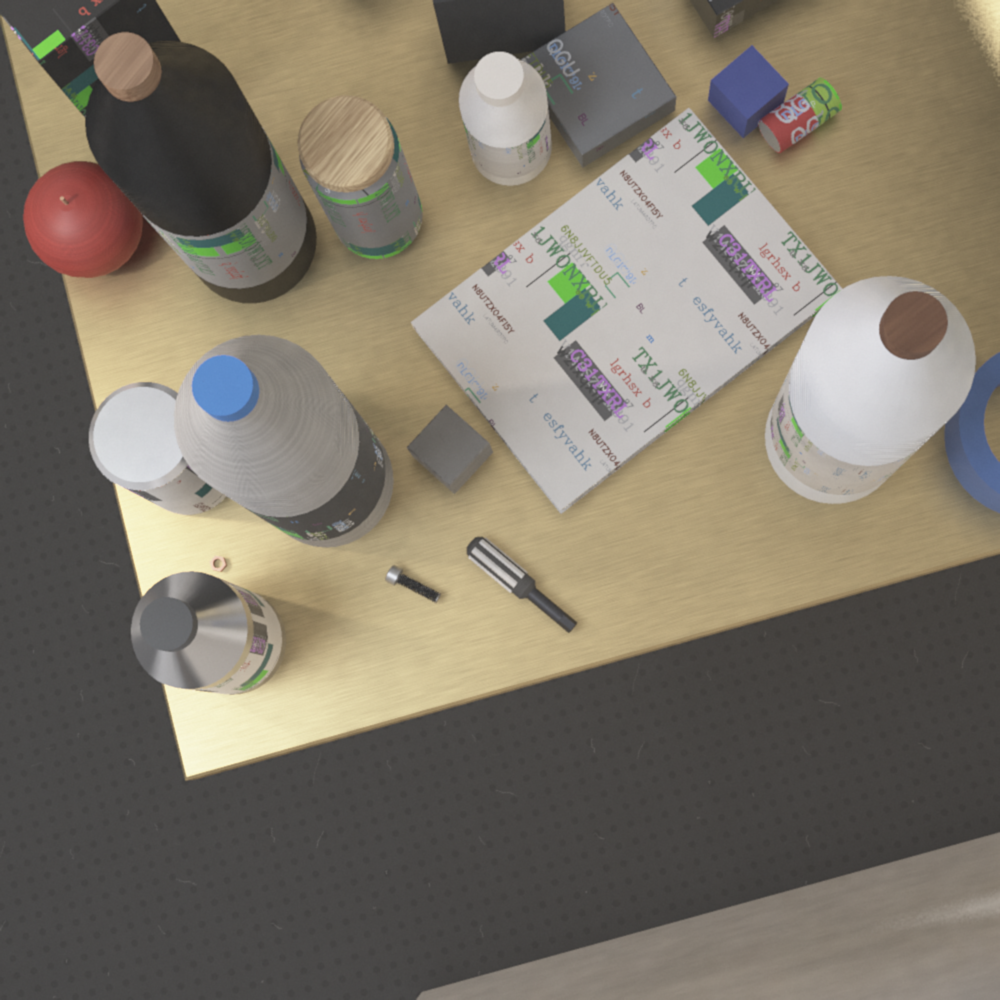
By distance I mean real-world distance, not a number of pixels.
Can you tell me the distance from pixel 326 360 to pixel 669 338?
229 mm

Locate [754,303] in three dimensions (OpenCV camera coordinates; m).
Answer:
(0.166, -0.128, 1.120)

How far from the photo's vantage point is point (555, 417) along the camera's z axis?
111.8cm

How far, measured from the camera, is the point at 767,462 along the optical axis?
1122mm

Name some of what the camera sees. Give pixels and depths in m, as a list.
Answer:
- bottle (207, 635): 0.981 m
- can (147, 449): 1.025 m

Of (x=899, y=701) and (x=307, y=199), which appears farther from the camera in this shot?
(x=899, y=701)

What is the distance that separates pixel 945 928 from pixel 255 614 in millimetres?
660

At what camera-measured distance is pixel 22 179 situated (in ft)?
6.92

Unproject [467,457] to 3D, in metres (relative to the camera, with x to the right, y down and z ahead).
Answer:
(-0.021, -0.027, 1.097)

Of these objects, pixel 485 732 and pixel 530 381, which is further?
pixel 485 732

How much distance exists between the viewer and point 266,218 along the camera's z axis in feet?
3.39

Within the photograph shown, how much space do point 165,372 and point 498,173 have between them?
260 millimetres

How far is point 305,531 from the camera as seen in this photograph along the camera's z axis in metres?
1.05

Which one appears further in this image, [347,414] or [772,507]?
[772,507]

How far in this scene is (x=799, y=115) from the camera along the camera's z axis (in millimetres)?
1127

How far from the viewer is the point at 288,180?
106.6cm

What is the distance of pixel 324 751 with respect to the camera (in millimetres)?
1989

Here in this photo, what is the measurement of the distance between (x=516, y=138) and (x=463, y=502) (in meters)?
0.24
